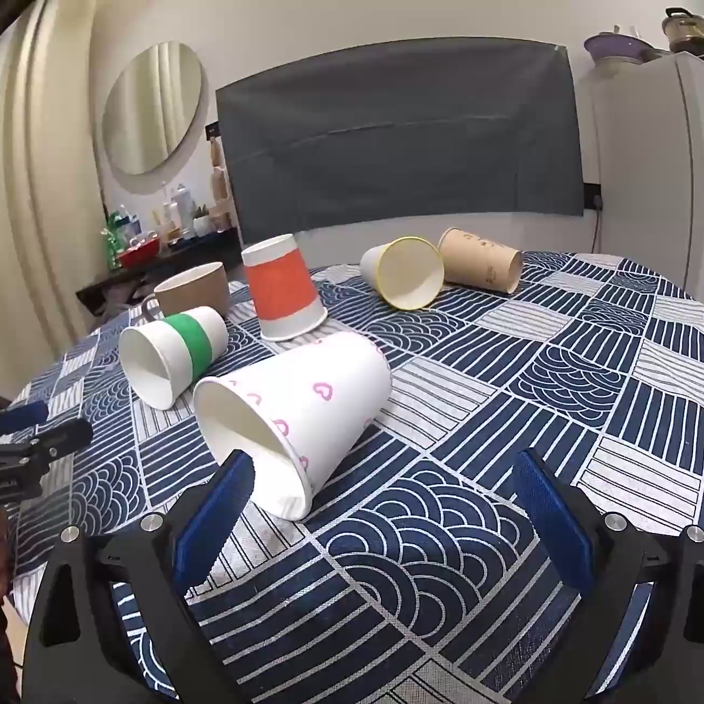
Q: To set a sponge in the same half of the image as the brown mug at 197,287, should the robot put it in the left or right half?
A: left
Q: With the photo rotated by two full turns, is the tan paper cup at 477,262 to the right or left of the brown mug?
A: right
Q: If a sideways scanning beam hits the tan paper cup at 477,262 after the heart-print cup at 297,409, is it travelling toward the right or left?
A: right
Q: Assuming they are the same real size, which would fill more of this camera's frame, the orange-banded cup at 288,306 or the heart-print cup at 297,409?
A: the heart-print cup
